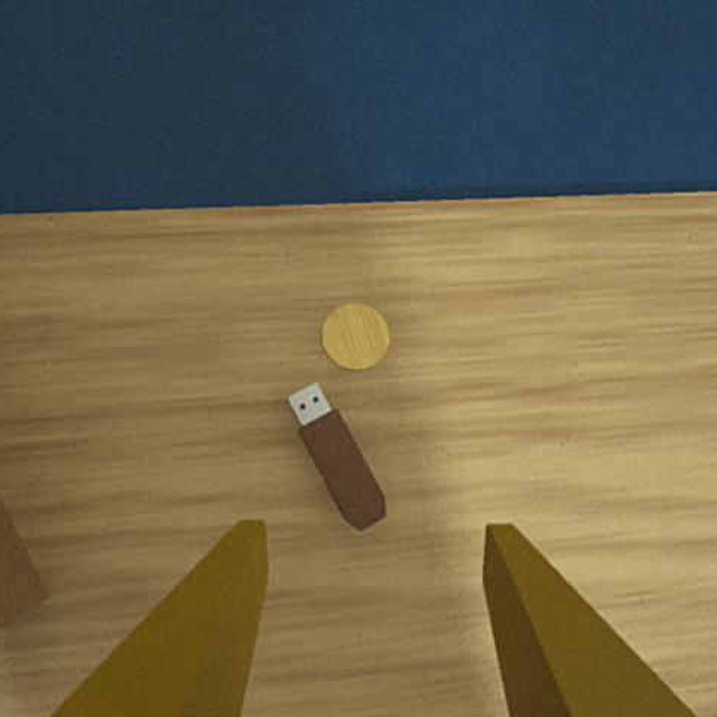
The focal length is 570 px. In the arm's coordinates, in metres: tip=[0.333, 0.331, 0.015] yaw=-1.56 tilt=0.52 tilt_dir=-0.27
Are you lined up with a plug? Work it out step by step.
Plug: pixel (338, 459)
Going straight down, the gripper lands at: (332, 507)
Gap right in the image ≈ 0.000 m
Gap up in the image ≈ 0.017 m
Image right, in the arm's axes = (cos(yaw), sin(yaw)) = (cos(-1.56), sin(-1.56)) = (0.011, -1.000)
Image up, in the arm's axes = (-sin(yaw), cos(yaw)) = (1.000, 0.011)
Move = gap right × image right + gap up × image up = 0.000 × (0.011, -1.000) + 0.017 × (1.000, 0.011) = (0.017, 0.000) m
Target = tip + move = (0.333, 0.331) + (0.017, 0.000) = (0.350, 0.331) m
Length of the move = √(0.017² + 0.000²) = 0.017 m
Lined up (within 0.02 m)? 0.017 < 0.02, so yes
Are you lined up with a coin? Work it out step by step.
Coin: pixel (356, 336)
Going straight down, the gripper lands at: (332, 507)
Gap right in the image ≈ 0.008 m
Gap up in the image ≈ 0.062 m
Image right, in the arm's axes = (cos(yaw), sin(yaw)) = (cos(-1.56), sin(-1.56)) = (0.011, -1.000)
Image up, in the arm's axes = (-sin(yaw), cos(yaw)) = (1.000, 0.011)
Move = gap right × image right + gap up × image up = 0.008 × (0.011, -1.000) + 0.062 × (1.000, 0.011) = (0.062, -0.007) m
Target = tip + move = (0.333, 0.331) + (0.062, -0.007) = (0.395, 0.324) m
Length of the move = √(0.062² + (-0.007)²) = 0.062 m
Lined up (within 0.02 m)? 0.062 ≥ 0.02, so no
